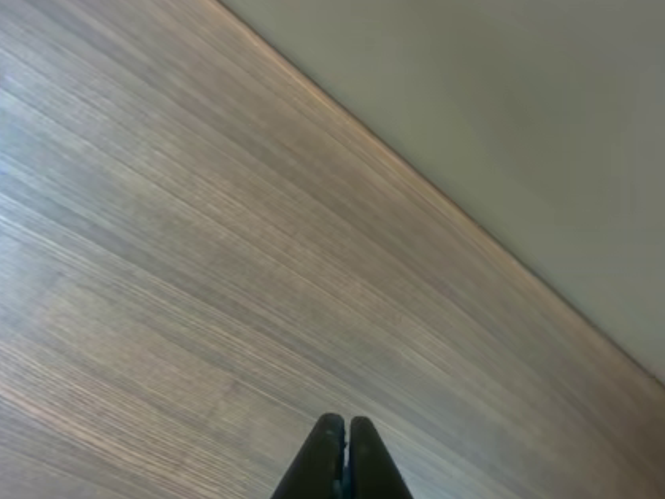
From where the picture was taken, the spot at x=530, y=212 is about 53 centimeters away.
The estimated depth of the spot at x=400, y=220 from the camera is 55 centimeters.
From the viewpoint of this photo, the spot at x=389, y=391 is 51 centimeters away.
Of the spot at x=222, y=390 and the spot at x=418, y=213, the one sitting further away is the spot at x=418, y=213.
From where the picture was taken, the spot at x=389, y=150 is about 55 centimeters away.
